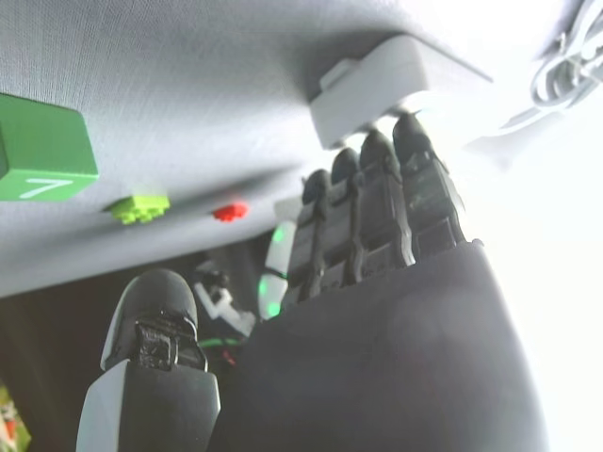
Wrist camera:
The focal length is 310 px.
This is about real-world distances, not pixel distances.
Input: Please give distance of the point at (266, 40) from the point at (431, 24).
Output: In the real scene, the point at (266, 40) and the point at (431, 24) are separated by 0.083 m, point to point.
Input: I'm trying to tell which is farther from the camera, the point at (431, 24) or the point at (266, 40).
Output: Ranking the point at (431, 24) and the point at (266, 40) by depth, the farther comes out as the point at (431, 24).
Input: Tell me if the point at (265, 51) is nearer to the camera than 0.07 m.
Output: No.
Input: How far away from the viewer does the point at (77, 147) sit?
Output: The depth at the point at (77, 147) is 0.121 m.
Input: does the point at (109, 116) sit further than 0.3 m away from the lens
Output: No.
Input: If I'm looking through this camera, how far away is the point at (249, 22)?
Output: The point at (249, 22) is at a depth of 0.110 m.
